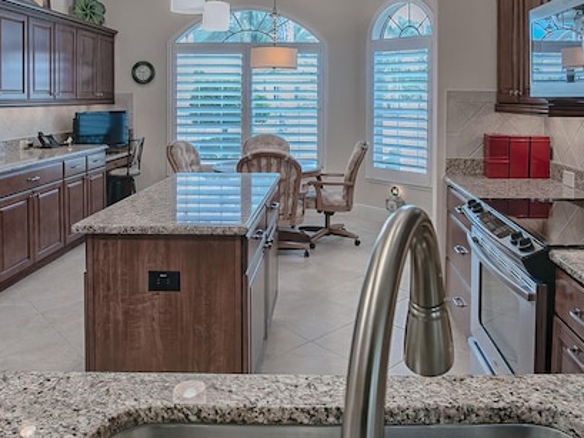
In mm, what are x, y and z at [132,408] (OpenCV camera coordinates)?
(-234, 278, 1024)

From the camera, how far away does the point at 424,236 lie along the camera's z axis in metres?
0.69

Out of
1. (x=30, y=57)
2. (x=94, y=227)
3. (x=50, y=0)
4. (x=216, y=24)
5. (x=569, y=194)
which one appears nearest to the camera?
(x=94, y=227)

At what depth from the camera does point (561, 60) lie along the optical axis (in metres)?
2.99

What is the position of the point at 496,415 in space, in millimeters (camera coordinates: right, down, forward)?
(300, 289, 996)

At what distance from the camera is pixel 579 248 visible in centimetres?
226

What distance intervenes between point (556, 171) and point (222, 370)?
2.51 m

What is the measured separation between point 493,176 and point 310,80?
4.06 meters

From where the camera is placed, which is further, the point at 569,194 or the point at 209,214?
the point at 569,194

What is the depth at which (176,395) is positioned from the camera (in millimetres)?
1063

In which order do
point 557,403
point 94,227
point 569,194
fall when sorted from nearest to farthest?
point 557,403, point 94,227, point 569,194

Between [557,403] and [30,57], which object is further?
[30,57]

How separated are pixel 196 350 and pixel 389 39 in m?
5.47

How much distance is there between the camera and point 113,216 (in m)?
2.83

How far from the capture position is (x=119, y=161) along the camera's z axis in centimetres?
744

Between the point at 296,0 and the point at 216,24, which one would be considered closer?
the point at 216,24

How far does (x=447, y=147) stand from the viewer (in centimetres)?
442

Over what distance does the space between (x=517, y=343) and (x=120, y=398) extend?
186 centimetres

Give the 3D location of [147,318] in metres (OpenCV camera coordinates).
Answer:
(-0.56, 0.39, 2.71)

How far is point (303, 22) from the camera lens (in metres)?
7.79

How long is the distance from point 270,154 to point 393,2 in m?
2.75

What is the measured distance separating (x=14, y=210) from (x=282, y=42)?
3941mm

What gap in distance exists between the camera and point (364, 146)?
6.46 metres
